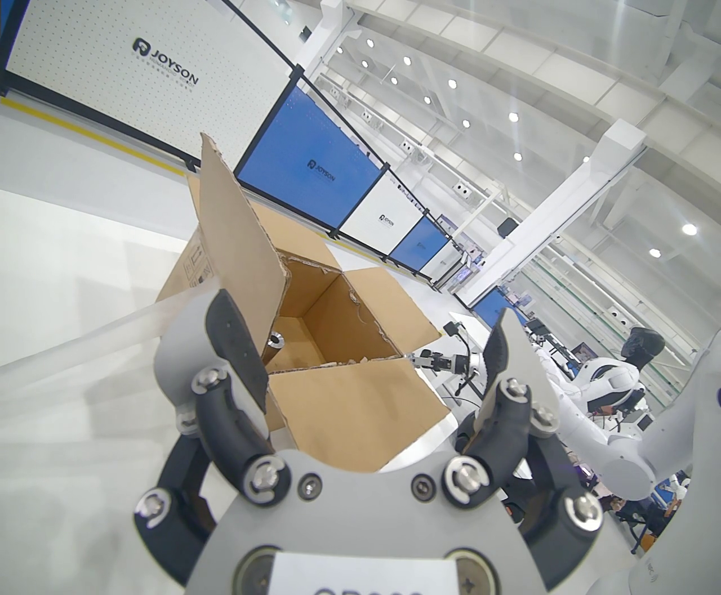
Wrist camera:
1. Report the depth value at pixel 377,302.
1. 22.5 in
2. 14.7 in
1
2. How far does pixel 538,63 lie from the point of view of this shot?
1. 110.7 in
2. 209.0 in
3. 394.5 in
2
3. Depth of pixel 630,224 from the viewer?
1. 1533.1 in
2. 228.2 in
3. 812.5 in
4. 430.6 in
2
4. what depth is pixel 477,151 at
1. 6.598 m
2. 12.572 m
1
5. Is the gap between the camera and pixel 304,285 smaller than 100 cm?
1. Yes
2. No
1
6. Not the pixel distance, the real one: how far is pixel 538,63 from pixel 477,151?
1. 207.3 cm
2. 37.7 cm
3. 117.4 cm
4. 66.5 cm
1
